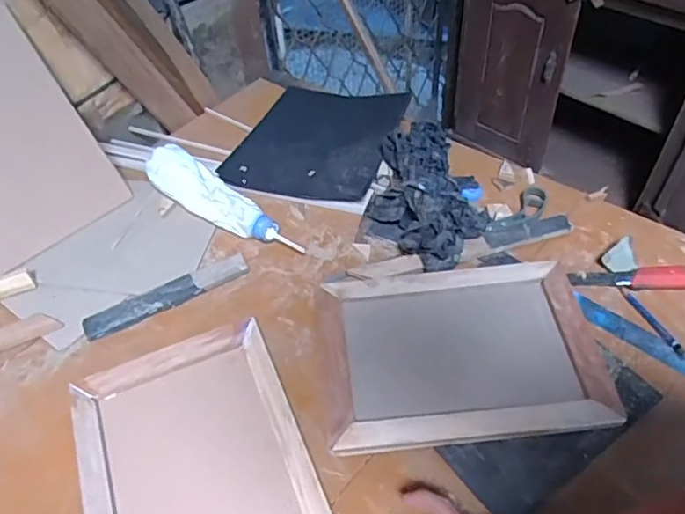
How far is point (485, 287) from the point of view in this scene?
26.86 inches

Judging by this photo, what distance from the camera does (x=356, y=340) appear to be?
25.15 inches

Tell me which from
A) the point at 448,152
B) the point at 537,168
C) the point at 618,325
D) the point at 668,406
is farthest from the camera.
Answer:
the point at 537,168

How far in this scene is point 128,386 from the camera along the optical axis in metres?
0.62

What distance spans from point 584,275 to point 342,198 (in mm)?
325

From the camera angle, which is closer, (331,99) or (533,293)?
(533,293)

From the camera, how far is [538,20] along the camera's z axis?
137.8 centimetres

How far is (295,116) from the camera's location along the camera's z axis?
0.94m

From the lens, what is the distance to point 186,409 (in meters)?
0.60

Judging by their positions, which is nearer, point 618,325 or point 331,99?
point 618,325

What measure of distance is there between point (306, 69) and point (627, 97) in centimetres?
83.9

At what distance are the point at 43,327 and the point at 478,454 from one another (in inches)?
20.38

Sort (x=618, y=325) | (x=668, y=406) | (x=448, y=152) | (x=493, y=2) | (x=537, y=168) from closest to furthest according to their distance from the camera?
(x=668, y=406) < (x=618, y=325) < (x=448, y=152) < (x=493, y=2) < (x=537, y=168)

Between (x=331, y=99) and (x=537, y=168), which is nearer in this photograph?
(x=331, y=99)

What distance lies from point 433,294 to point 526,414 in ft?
0.56

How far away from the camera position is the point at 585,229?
2.440 ft

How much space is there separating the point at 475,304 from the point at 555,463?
0.20m

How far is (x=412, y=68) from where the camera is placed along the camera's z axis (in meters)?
1.94

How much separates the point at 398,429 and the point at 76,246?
0.49m

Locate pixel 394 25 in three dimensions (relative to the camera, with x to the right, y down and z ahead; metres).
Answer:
(0.156, -0.696, 1.714)

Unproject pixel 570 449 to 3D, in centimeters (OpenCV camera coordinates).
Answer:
(22.3, 18.8, 55.7)

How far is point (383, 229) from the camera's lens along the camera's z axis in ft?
2.48

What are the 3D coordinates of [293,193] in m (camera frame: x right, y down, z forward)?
(-0.070, -0.091, 0.816)
